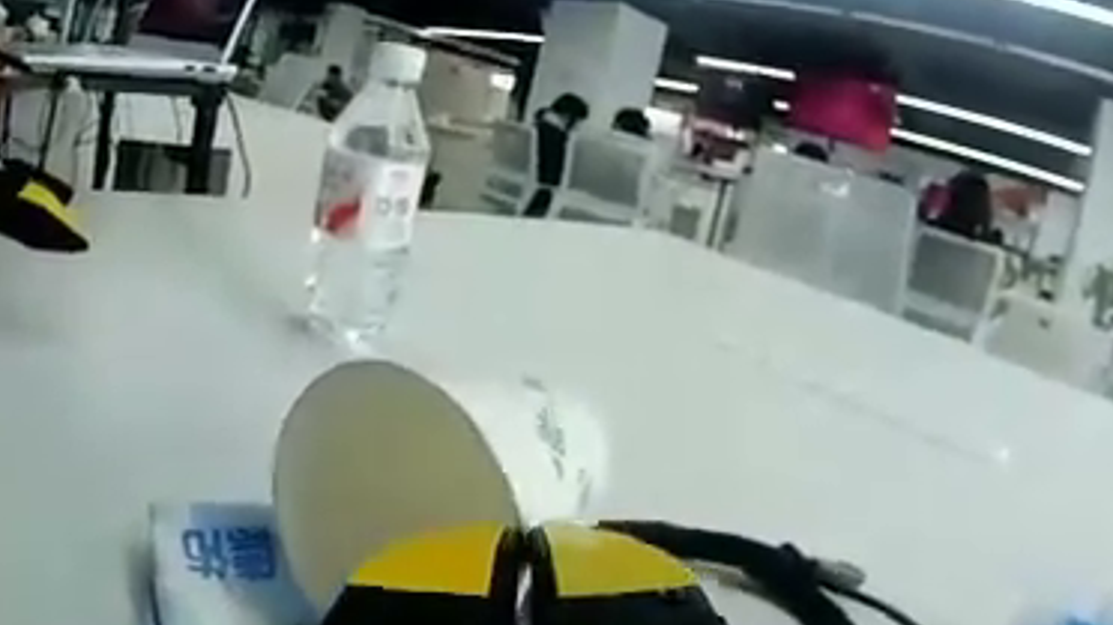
Suppose the image were accidentally flipped horizontally. Would the laptop then show up to the left or right of the paper cup?
right
If you pull the laptop toward the centre of the photo, on which side of it are you, left or right?
right
If the picture loses rows of pixels from its top, does the bottle @ (x=378, y=136) outlast the paper cup?
no
